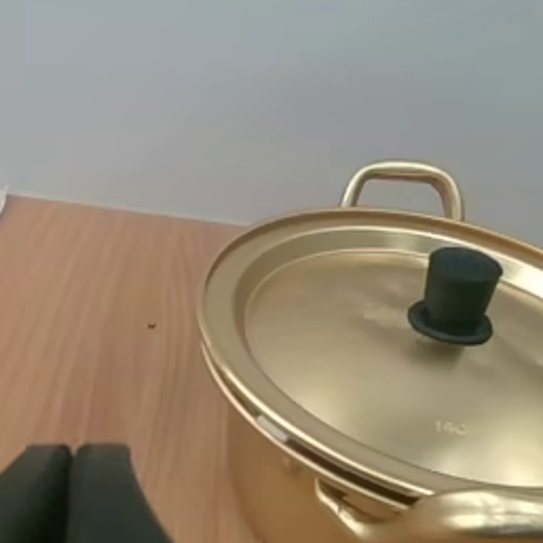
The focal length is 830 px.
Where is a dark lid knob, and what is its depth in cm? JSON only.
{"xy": [463, 275], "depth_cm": 26.3}
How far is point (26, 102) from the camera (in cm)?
46.6
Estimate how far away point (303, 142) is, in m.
0.46
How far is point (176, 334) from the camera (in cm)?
39.4
